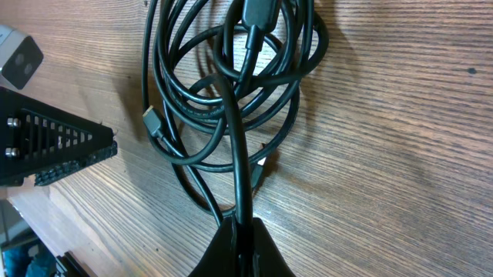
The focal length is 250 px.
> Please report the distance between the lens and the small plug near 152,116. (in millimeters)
206
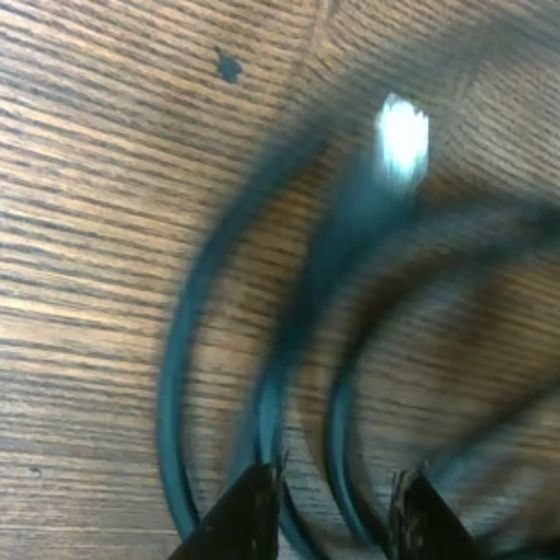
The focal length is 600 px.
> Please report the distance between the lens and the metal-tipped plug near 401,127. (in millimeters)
132
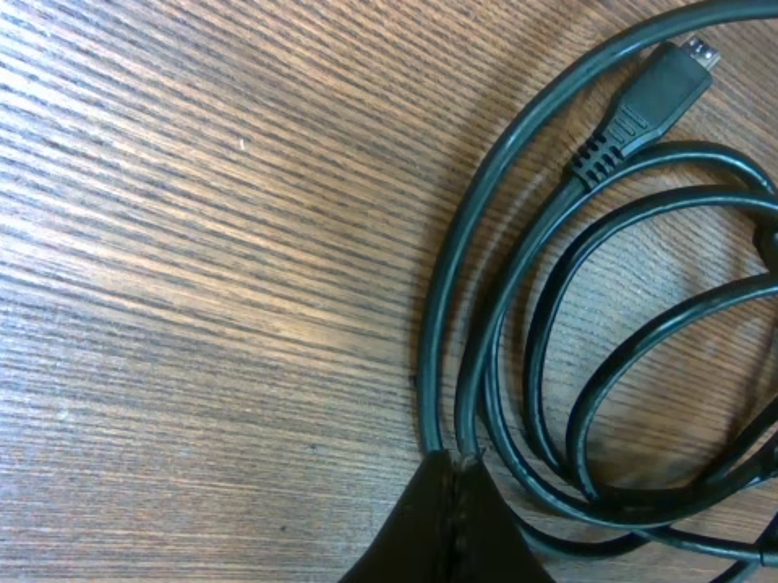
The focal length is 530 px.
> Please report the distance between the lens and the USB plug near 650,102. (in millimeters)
123
